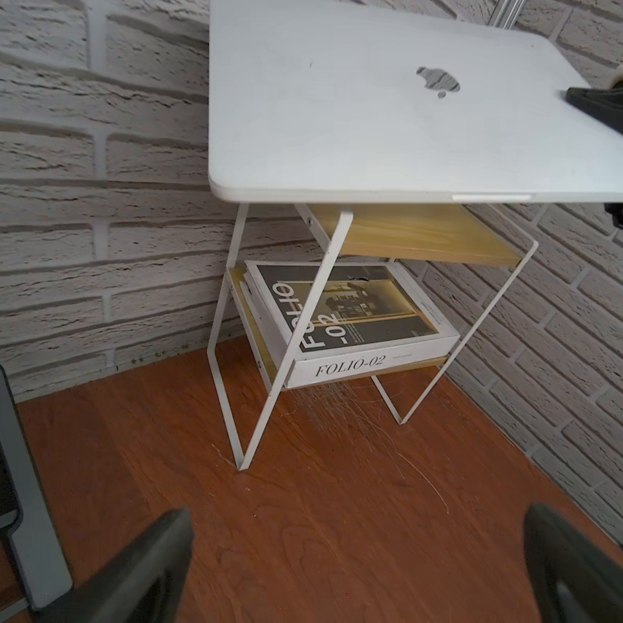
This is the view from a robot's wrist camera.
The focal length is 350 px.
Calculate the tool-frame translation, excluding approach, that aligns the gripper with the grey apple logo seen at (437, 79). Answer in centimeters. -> Right: 5.5 cm and up: 11.8 cm.
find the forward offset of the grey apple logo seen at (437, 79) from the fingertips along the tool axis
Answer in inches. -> Approx. 8.9 in.
